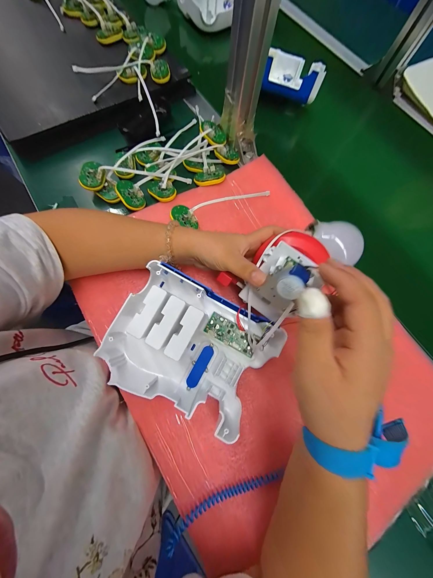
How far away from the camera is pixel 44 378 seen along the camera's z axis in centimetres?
19.3

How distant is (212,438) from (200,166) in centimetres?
42.3

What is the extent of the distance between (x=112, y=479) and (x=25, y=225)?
10.71 inches

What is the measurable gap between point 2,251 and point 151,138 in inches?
12.12

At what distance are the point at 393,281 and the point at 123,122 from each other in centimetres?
107.3

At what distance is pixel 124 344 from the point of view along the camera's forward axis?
266 millimetres

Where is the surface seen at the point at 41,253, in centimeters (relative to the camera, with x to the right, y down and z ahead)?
(-19.0, -3.8, 21.9)

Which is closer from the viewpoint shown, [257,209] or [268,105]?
[257,209]

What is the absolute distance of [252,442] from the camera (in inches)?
9.68

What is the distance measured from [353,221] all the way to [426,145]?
30.3cm

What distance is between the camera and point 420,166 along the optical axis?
0.71 m

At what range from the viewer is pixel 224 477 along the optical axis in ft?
0.77

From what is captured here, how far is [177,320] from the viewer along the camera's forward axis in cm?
22.0

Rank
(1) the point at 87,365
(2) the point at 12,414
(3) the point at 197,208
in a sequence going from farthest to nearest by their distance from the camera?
(3) the point at 197,208 → (1) the point at 87,365 → (2) the point at 12,414

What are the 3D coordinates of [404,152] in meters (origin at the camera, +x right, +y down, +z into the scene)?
(0.654, -0.477, 0.706)

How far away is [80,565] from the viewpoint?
0.14m

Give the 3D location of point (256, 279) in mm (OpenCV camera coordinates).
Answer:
(41, -9, 206)

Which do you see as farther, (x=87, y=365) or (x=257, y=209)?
(x=257, y=209)

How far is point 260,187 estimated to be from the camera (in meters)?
0.35

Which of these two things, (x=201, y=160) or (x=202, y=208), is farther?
(x=201, y=160)

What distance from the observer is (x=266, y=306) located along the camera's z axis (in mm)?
241

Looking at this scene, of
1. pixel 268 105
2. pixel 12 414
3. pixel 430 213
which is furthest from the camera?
pixel 430 213

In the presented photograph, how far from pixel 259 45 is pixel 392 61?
1.366ft
